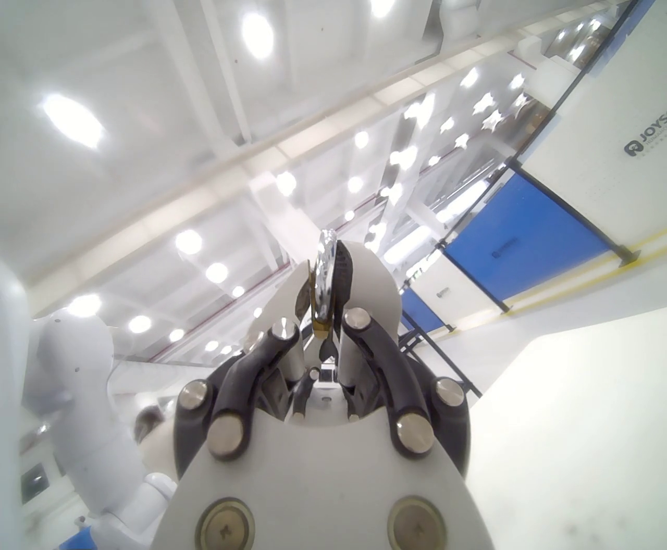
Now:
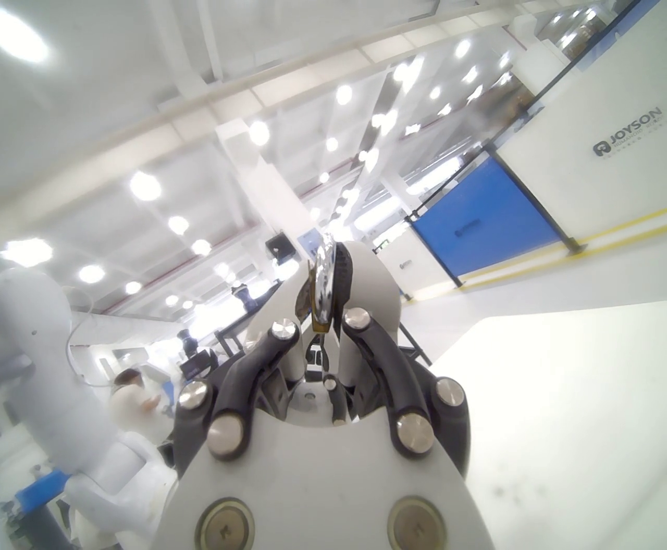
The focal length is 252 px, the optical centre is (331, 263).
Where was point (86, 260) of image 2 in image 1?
[135, 311]
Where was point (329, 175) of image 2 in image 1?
[354, 212]
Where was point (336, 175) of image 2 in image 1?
[362, 212]
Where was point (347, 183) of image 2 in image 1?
[373, 218]
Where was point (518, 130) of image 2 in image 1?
[540, 143]
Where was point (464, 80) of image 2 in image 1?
[477, 108]
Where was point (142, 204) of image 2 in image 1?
[185, 257]
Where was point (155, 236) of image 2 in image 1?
[196, 285]
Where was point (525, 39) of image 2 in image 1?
[533, 60]
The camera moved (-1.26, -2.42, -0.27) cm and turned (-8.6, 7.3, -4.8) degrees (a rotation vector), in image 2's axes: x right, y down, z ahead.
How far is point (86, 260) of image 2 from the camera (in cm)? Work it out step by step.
Same point in image 1: (135, 311)
Lens distortion: too large to triangulate
Depth by eye ≈ 313.1 cm
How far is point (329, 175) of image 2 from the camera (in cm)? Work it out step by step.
Same point in image 1: (354, 212)
Lens distortion: small
Corrected for the turn = (354, 212) rotated by (8.6, -7.3, 4.8) degrees = (328, 172)
Disparity in y = 172 − 175 = -3 px, too small to triangulate
Depth by eye ≈ 478.4 cm
